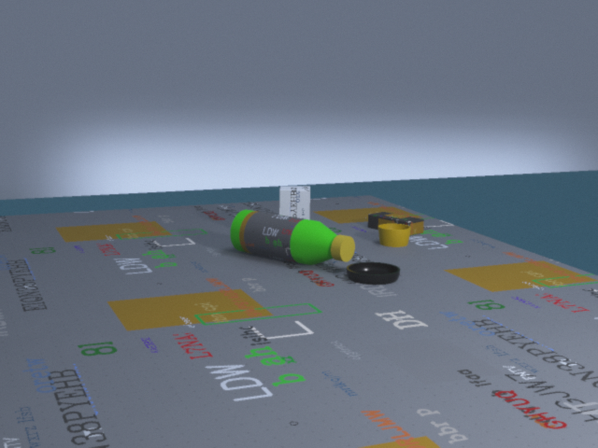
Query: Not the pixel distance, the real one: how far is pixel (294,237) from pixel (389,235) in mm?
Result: 168
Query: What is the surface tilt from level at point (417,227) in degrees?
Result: 90
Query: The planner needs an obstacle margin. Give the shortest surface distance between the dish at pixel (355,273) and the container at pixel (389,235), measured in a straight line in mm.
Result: 134
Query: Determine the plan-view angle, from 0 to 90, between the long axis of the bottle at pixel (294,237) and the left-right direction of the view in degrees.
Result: 38
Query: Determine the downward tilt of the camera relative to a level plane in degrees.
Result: 11
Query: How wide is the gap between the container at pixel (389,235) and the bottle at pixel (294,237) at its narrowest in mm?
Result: 113
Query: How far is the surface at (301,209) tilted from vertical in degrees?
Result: 0
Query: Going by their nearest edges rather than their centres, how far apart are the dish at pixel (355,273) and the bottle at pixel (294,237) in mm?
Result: 11
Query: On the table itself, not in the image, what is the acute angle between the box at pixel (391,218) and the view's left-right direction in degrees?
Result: 47
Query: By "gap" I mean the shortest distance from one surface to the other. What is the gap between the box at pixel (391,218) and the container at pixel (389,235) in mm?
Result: 35
